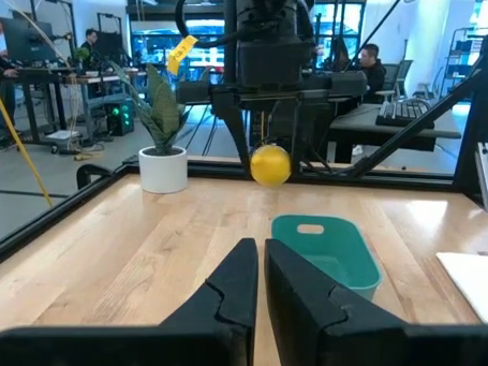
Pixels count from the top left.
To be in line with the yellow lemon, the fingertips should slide 3 cm to the right.
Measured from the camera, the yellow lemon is 35 cm away.
